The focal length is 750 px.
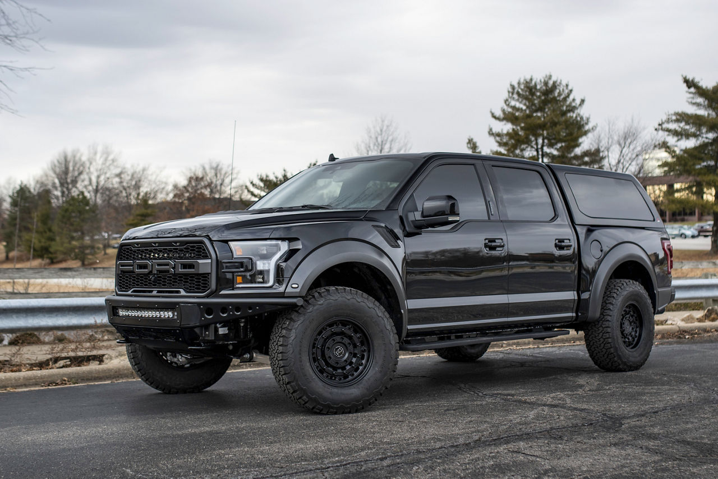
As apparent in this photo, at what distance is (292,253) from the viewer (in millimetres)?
4965

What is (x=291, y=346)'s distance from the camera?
4883 mm

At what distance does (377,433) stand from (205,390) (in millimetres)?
2365

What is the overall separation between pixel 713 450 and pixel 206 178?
179 ft

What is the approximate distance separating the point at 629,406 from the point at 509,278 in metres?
1.41

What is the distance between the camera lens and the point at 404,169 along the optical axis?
5992 millimetres

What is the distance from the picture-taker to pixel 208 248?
15.9 feet

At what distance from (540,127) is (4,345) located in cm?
4227

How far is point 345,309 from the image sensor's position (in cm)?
508

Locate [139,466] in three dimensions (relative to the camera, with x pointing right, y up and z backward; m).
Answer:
(-1.14, -1.18, -3.87)

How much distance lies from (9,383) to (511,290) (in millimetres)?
4379

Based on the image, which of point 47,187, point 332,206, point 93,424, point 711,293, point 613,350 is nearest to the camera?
point 93,424

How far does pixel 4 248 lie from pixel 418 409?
77.9 metres

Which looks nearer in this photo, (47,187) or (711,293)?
(711,293)

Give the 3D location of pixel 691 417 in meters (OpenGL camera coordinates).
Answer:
(2.24, -1.20, -5.04)

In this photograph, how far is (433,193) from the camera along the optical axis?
600 cm

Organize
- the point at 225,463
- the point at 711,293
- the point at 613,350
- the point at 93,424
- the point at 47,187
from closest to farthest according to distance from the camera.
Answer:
the point at 225,463 → the point at 93,424 → the point at 613,350 → the point at 711,293 → the point at 47,187

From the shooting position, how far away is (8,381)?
6473 mm

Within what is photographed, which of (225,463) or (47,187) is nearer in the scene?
(225,463)

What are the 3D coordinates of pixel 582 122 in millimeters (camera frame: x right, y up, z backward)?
(14284, 7474, -47750)

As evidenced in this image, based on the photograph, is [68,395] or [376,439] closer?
[376,439]

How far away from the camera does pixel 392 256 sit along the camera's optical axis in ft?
17.9

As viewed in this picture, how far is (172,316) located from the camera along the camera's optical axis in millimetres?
4895
